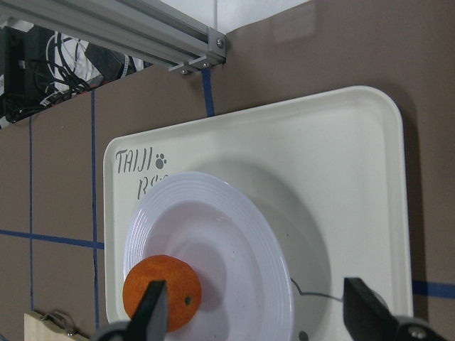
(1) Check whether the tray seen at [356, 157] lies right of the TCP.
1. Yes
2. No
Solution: 1
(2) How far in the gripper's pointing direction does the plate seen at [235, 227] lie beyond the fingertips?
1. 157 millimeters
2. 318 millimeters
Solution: 1
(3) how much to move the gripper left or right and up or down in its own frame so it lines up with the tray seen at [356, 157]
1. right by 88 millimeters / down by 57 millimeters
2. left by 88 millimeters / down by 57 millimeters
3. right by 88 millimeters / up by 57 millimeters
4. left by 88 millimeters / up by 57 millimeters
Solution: 3
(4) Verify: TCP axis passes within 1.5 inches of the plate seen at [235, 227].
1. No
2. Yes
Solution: 2
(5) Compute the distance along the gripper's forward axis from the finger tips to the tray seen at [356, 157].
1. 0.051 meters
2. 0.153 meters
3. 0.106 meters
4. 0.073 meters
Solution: 3
